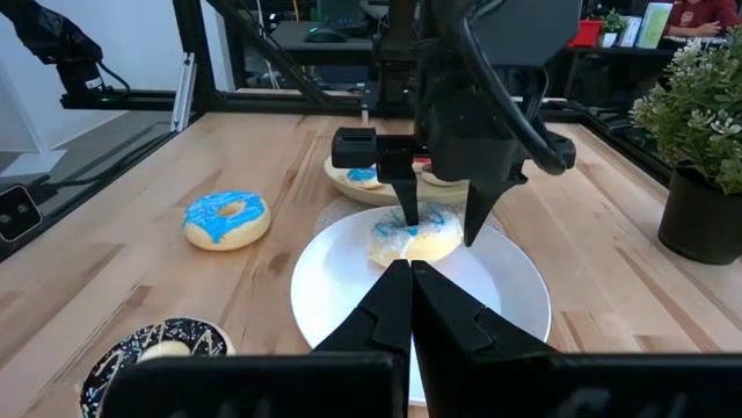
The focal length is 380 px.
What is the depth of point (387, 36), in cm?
61.1
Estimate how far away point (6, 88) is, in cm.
217.2
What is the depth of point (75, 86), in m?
0.737
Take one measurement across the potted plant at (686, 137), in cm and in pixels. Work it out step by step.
Real span ≈ 19.4 cm
Endpoints: (686, 47), (686, 257)
Span in pixels = 257 − 47 = 210 px
